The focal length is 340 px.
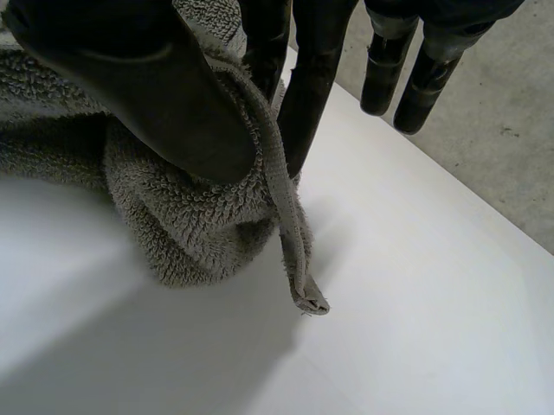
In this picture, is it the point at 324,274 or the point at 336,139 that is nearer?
the point at 324,274

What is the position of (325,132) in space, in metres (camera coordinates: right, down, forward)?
(0.074, -0.102, 0.484)

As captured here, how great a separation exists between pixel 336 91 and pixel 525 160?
0.330m

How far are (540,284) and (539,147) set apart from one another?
8.50 inches

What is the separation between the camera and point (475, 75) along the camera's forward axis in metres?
0.544

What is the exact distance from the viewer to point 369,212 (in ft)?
1.340

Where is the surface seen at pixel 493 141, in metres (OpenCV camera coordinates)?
(0.364, -0.105, 0.560)

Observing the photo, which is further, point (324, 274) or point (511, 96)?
point (511, 96)

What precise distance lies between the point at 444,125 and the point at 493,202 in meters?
0.159

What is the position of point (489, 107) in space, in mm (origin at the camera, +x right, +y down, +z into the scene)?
(350, -158, 548)

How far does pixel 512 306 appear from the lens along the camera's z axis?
1.342ft

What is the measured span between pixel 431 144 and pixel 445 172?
0.056m

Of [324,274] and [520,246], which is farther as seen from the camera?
[520,246]

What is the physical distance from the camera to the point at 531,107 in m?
0.522

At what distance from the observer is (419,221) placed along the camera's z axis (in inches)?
17.48

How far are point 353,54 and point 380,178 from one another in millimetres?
290

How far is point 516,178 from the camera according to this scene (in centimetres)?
56.0

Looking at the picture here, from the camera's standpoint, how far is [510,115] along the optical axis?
21.18 inches

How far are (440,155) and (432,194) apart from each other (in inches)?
5.18

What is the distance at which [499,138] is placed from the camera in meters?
0.554

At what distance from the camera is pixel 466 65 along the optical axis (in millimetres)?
546
